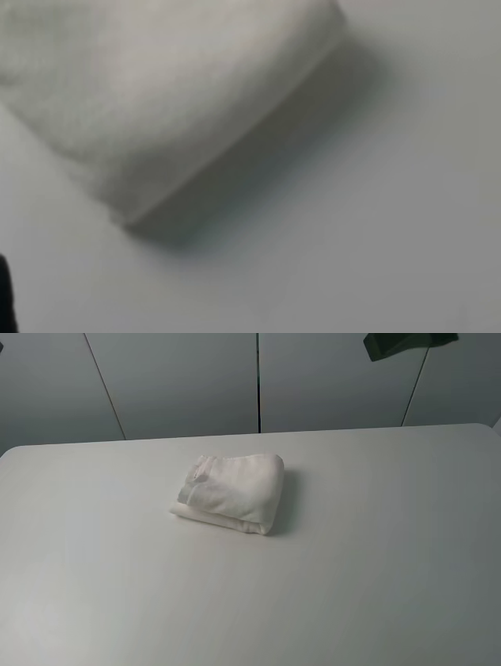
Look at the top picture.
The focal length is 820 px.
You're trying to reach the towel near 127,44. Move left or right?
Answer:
Left
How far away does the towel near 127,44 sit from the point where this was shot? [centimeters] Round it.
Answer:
Roughly 43 cm
